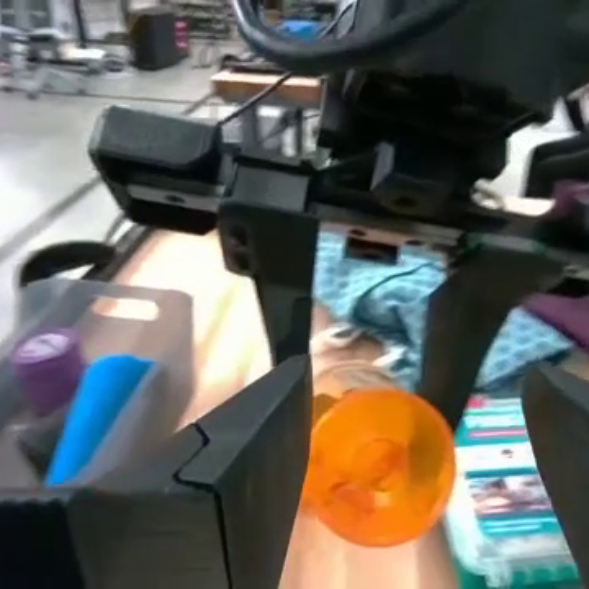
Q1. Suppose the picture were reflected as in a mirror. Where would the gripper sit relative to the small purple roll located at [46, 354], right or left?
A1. left

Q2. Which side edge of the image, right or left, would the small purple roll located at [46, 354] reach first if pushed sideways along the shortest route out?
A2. left

